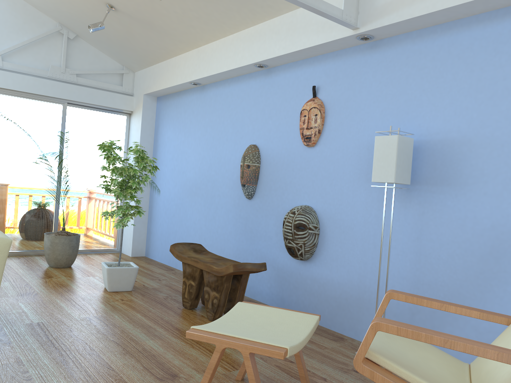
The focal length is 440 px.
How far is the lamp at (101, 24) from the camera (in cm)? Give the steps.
Opposite edges: (113, 6), (90, 32)
Real size ≈ 36.9 cm
Size in the image = sqrt((113 - 90)^2 + (32 - 6)^2) = 35 px
Depth = focal length * real size / size in the image = 440 * 36.9 / 35 = 463.9 cm
